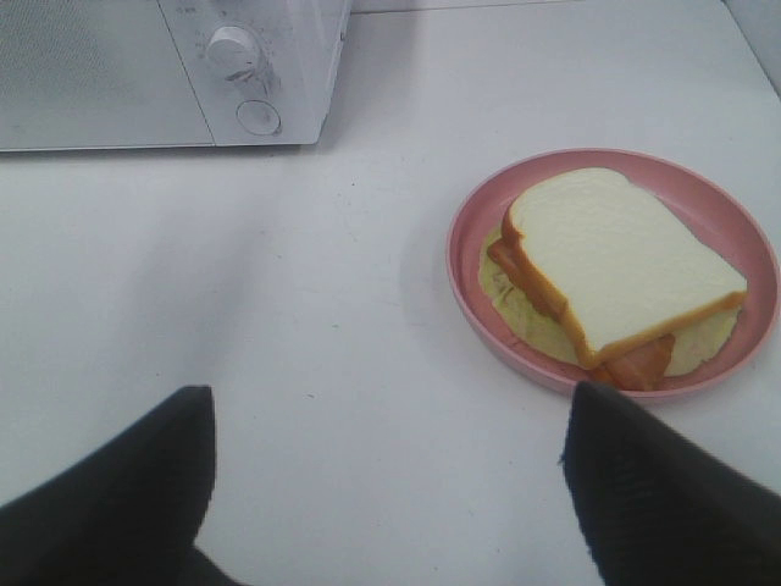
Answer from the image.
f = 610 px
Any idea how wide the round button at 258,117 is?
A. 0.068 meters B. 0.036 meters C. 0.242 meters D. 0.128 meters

B.

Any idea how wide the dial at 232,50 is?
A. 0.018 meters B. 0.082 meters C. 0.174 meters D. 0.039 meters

D.

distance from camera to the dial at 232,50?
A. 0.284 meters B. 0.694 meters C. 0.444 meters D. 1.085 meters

C.

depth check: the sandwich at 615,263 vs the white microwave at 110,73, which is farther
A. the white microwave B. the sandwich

A.

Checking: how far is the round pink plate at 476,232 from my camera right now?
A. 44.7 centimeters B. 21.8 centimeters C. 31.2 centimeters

A.

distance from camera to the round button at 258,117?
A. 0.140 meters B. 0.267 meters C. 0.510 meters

C.

